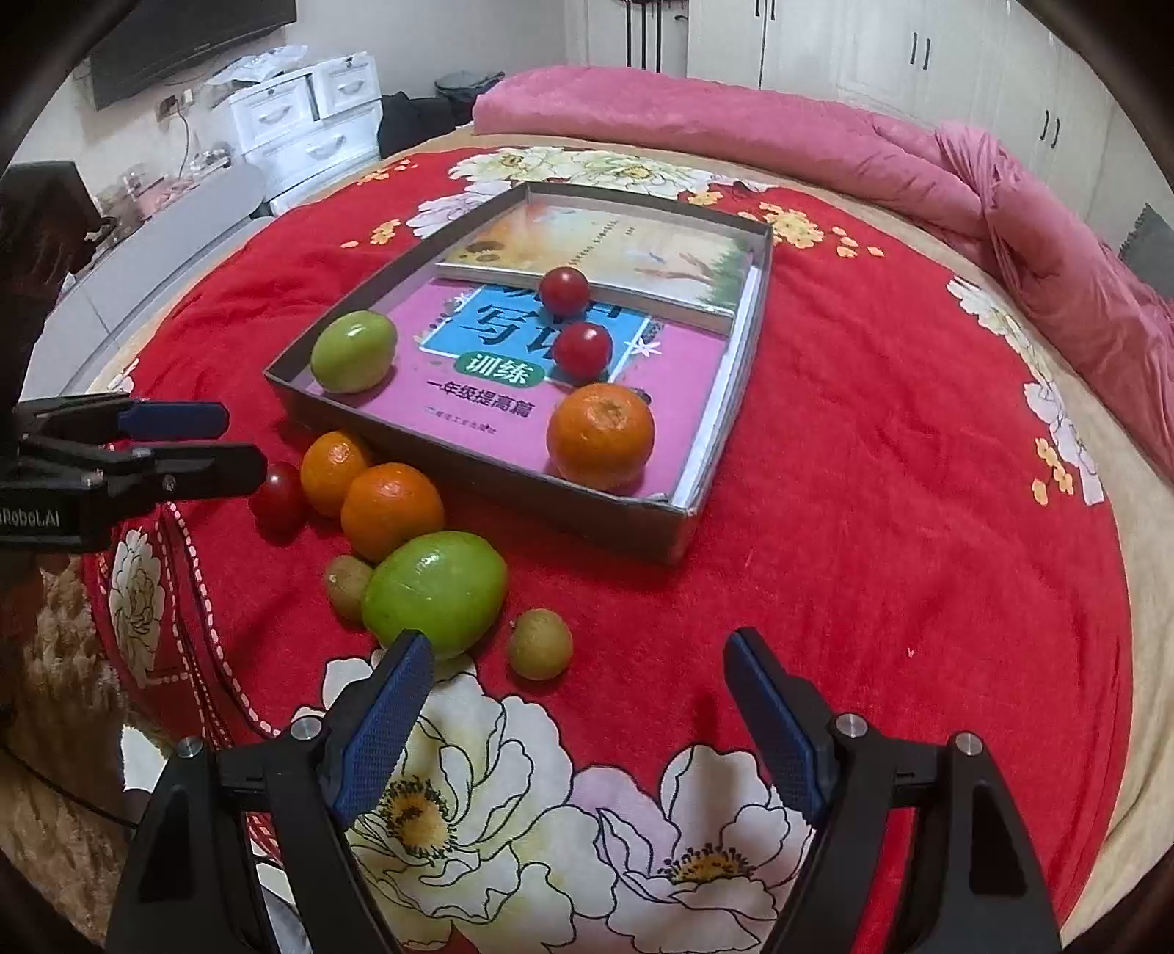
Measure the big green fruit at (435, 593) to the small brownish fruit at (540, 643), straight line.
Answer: ~3.7 cm
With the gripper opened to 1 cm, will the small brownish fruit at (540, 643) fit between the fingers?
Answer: no
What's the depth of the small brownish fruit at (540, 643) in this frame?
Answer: ~13.9 cm
